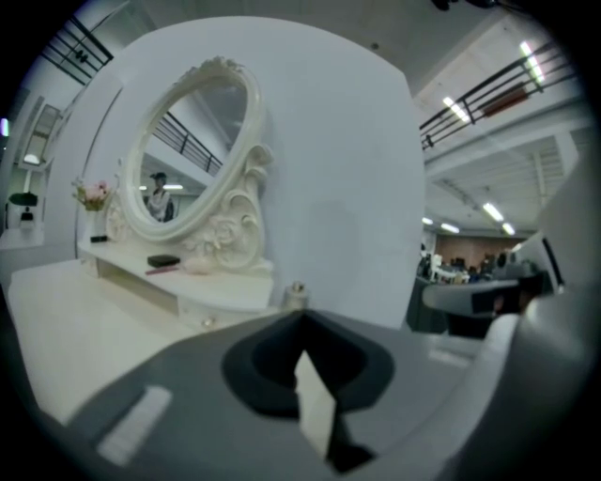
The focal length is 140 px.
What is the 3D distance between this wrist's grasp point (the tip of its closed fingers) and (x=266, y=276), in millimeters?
247

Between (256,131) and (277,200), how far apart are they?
196mm

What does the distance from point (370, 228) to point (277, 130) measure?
42.8 cm

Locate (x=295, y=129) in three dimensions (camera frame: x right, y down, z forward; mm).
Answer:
(-20, -353, 380)

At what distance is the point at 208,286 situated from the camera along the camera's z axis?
0.793 feet

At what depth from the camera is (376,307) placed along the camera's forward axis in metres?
0.44

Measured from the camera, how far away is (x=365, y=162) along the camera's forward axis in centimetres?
40.9

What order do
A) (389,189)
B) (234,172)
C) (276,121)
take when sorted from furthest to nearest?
1. (389,189)
2. (276,121)
3. (234,172)

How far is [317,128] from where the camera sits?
1.271 feet

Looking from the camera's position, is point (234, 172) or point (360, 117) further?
point (360, 117)

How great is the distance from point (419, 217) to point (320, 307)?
19.14 inches

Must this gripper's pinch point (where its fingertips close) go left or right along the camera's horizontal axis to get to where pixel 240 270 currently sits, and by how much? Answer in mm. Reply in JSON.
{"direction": "left", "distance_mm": 154}

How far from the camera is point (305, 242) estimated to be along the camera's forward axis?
40.0 cm

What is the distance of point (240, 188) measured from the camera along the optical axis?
0.32m

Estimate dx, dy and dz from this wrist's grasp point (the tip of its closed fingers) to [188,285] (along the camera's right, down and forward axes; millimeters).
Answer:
(-225, 32, 113)

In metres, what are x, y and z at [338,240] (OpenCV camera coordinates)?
(0.109, 0.001, 0.411)

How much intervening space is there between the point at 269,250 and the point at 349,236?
241 mm

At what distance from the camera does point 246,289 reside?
0.26 meters

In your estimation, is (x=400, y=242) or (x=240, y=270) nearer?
(x=240, y=270)

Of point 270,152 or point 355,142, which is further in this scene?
point 355,142

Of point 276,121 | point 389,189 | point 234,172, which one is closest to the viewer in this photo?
point 234,172

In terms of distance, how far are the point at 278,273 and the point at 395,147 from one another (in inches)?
24.14

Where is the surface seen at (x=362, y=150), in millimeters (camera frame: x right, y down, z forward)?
(205, -301, 406)

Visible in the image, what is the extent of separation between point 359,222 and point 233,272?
1.246 ft

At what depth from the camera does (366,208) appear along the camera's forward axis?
0.42m

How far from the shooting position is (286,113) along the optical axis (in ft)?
1.23

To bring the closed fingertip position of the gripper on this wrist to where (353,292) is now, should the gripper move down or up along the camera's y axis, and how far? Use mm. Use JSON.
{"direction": "down", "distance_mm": 113}
